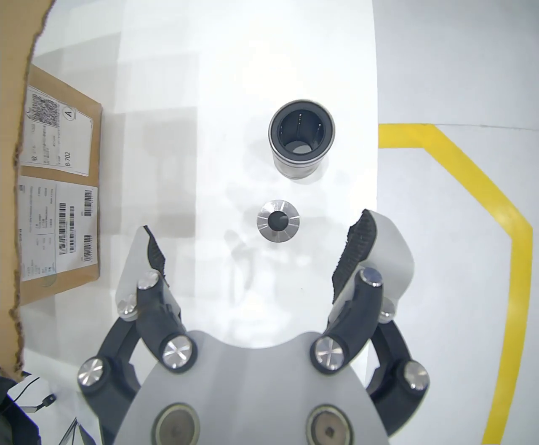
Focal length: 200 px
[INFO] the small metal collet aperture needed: 37 mm
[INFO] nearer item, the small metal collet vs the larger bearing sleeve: the small metal collet
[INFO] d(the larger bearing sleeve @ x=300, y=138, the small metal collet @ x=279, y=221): 98 mm
